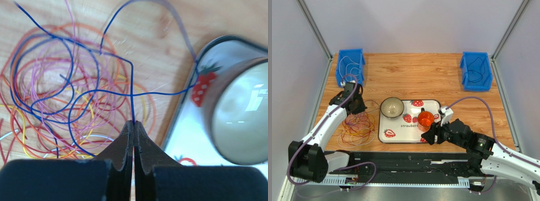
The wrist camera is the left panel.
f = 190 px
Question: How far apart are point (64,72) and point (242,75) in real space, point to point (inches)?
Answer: 7.6

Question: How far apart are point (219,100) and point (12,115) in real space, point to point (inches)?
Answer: 9.3

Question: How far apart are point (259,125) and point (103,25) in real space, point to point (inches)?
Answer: 9.3

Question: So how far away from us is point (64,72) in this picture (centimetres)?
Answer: 22.0

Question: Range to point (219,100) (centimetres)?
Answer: 18.8

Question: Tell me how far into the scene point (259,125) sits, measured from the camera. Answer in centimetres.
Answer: 24.3

